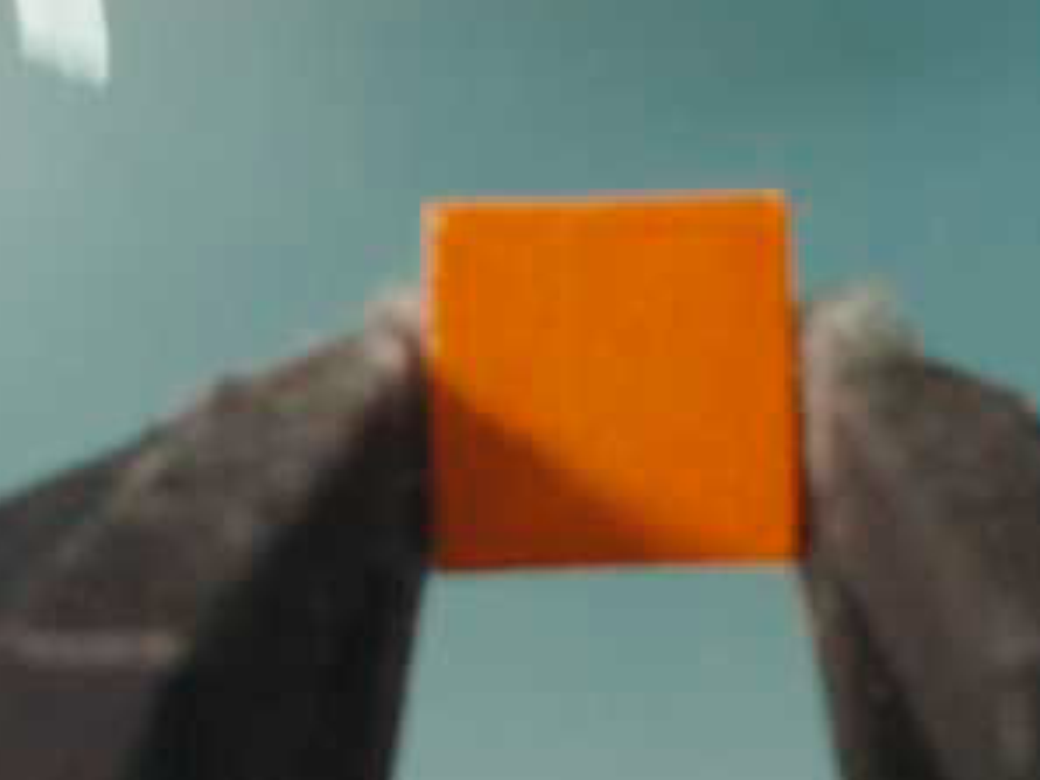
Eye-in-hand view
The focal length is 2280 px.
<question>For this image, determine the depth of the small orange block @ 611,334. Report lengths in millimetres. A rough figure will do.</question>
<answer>The small orange block @ 611,334 sits about 146 millimeters away.</answer>
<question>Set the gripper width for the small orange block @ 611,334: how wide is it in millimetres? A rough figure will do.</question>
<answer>About 23 millimeters, judging by the image.</answer>
